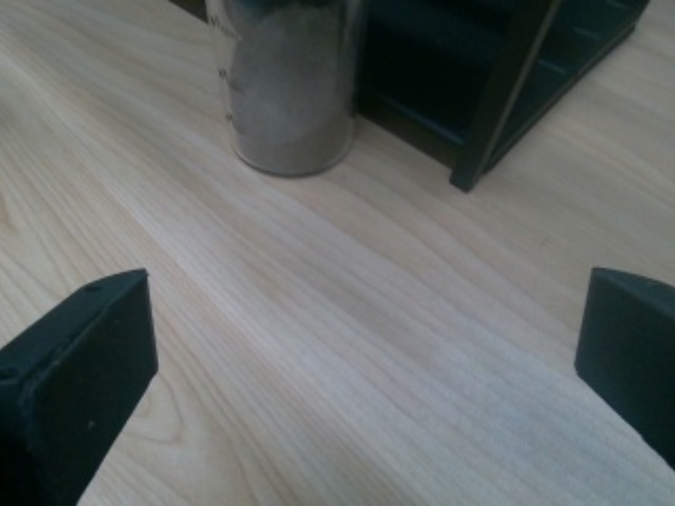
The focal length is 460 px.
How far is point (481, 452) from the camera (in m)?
0.136
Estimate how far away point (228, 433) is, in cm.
13.5
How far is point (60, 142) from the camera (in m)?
0.200
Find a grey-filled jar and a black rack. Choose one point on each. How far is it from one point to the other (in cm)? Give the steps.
Grey-filled jar: pixel (294, 89), depth ≈ 16.1 cm
Black rack: pixel (507, 72), depth ≈ 15.3 cm
Difference in the image plane ≈ 7.2 cm
Depth difference = 16.1 − 15.3 = 0.8 cm
Straight-line distance = √(difference in the image plane² + depth difference²) = √(7.2² + 0.8²) = 7.2 cm
